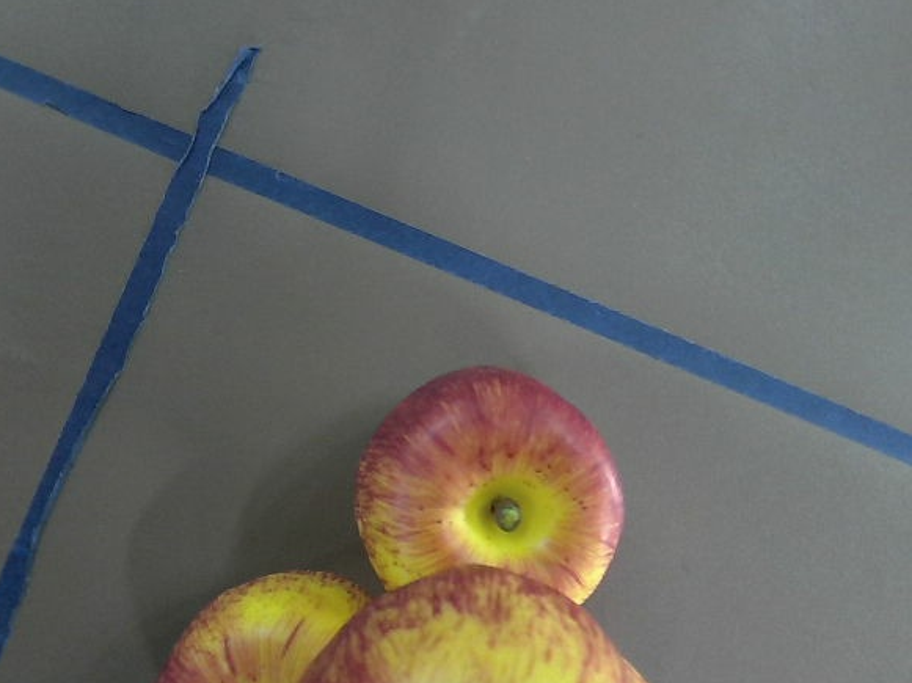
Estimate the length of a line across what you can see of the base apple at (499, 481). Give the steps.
True size ~ 7.5 cm
Opposite edges: (358, 471), (621, 491)
Apparent size = sqrt((621 - 358)**2 + (491 - 471)**2) = 264 px
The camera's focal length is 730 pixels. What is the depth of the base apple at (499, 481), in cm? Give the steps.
Distance from the camera = focal length * true size / apparent size = 730 * 7.5 / 264 = 20.7 cm
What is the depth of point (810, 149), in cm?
25.6
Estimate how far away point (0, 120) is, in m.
0.231
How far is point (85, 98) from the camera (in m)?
0.233
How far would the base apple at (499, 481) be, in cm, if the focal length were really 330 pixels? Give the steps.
Distance from the camera = focal length * true size / apparent size = 330 * 7.5 / 264 = 9.4 cm
